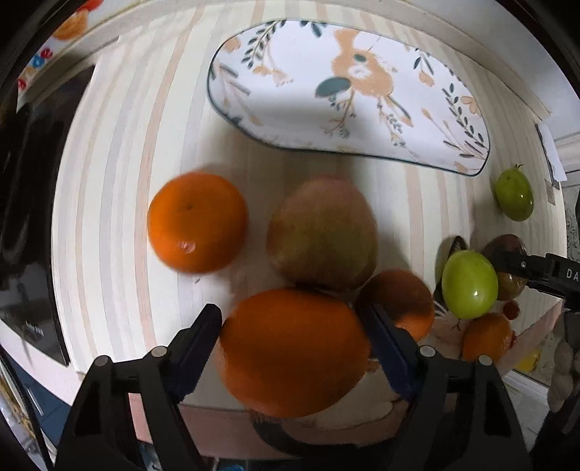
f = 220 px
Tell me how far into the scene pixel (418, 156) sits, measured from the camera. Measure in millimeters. 146 mm.
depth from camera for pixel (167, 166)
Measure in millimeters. 149 mm.
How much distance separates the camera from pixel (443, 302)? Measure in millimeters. 167 mm.
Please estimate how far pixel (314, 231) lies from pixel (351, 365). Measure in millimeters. 65 mm.
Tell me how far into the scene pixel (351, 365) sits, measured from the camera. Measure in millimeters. 89 mm.
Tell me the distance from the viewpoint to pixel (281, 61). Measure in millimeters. 148 mm.
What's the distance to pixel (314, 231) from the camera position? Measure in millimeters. 100 mm.
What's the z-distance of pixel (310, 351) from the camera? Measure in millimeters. 87 mm.
